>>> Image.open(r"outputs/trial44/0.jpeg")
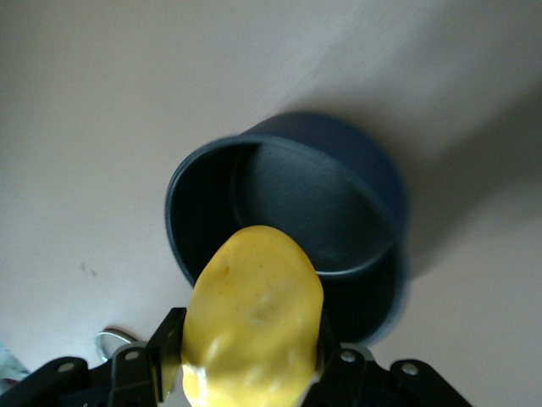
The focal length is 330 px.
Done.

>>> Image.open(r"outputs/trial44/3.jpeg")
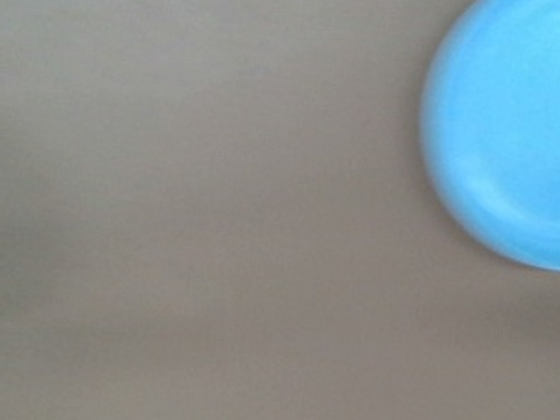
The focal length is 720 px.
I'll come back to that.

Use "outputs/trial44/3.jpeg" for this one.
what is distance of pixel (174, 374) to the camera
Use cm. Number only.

57.2

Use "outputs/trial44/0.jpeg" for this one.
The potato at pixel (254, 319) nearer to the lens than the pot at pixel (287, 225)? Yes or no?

yes

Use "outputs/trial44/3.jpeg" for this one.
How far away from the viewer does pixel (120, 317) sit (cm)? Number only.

57.4

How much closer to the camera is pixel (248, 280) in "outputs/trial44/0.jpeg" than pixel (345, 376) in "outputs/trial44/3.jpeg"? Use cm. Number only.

40.2

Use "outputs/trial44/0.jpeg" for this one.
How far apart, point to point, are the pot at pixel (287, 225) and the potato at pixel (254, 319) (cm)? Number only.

17.2

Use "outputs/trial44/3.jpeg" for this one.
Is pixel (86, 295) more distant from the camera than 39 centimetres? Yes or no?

yes

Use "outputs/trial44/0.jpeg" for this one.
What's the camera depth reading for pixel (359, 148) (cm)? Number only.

20.8

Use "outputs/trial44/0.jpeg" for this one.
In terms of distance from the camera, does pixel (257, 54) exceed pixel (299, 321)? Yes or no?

yes

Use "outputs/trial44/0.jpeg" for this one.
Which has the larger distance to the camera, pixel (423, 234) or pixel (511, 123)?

pixel (423, 234)

